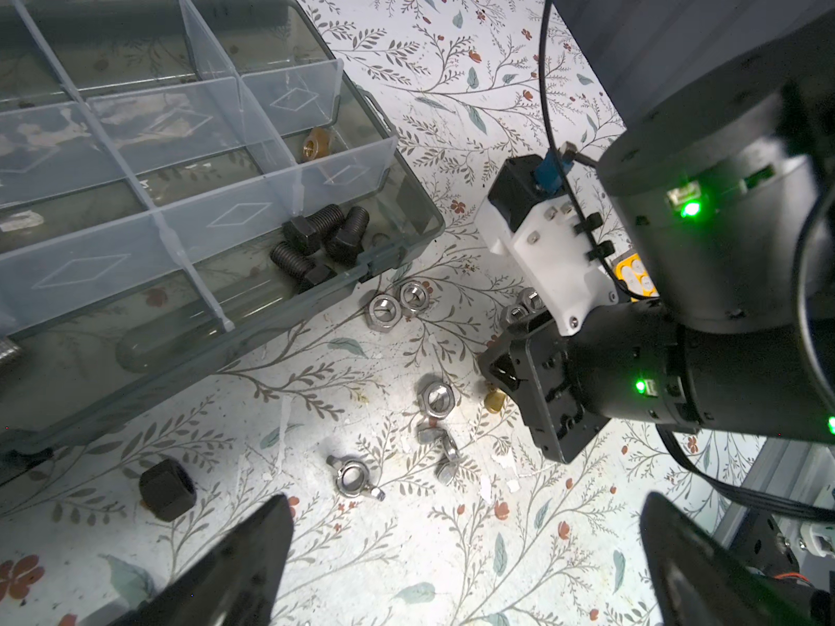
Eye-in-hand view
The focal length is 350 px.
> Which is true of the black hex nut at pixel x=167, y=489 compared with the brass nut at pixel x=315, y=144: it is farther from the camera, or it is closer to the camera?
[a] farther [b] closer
b
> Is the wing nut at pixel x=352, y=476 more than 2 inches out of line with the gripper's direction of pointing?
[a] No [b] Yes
b
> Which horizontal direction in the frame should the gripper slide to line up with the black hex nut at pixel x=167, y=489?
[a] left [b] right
a
